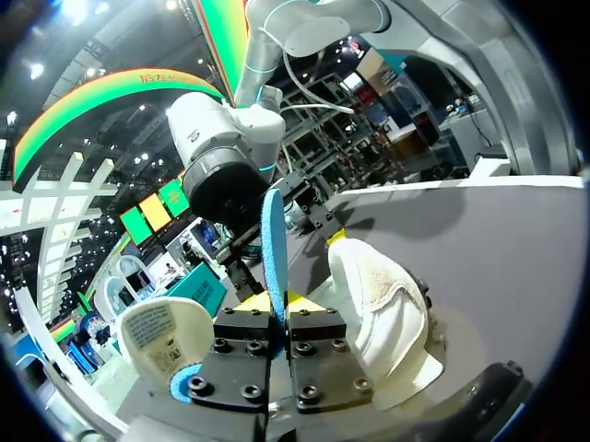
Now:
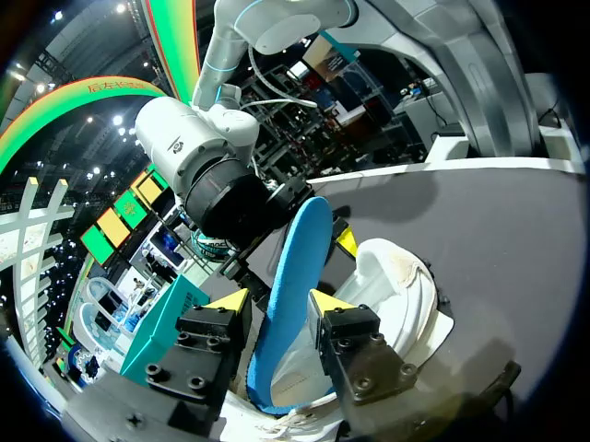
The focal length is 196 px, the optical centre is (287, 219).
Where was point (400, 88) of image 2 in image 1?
[446, 104]
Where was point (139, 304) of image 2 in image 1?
[166, 287]
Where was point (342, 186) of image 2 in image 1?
[374, 198]
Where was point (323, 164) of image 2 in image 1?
[369, 179]
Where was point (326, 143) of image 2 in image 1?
[375, 158]
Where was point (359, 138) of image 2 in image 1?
[407, 156]
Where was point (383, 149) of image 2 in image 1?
[430, 170]
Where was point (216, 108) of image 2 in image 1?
[253, 107]
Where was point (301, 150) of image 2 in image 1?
[349, 162]
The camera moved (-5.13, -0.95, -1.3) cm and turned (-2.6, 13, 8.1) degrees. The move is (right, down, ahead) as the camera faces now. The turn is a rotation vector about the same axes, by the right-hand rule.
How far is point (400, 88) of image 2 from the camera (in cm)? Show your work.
Match in image 1: (446, 104)
Lens distortion: too large to triangulate
Depth by eye ≈ 86.2 cm
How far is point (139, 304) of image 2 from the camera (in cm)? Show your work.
Match in image 1: (166, 287)
Lens distortion: too large to triangulate
Depth by eye ≈ 385.9 cm
